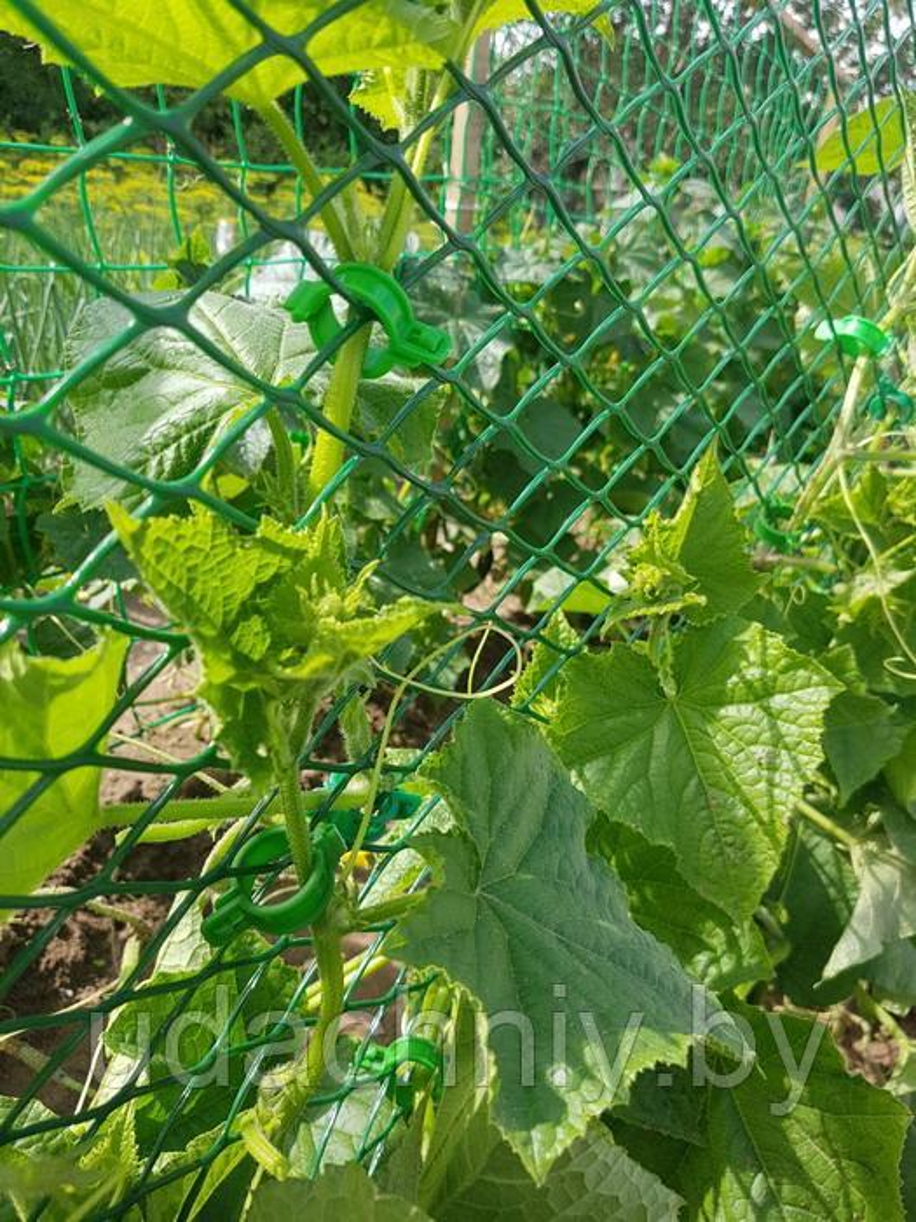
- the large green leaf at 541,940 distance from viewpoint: 0.335 metres.
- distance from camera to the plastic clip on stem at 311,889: 0.318 metres.
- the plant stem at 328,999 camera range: 0.343 metres.
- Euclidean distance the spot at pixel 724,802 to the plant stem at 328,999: 0.117 metres.
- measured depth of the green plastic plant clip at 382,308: 0.306 metres.
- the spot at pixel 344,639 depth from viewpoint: 0.287 metres.
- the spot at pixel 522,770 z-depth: 0.361 metres.
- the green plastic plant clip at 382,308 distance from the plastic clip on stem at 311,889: 0.113 metres.
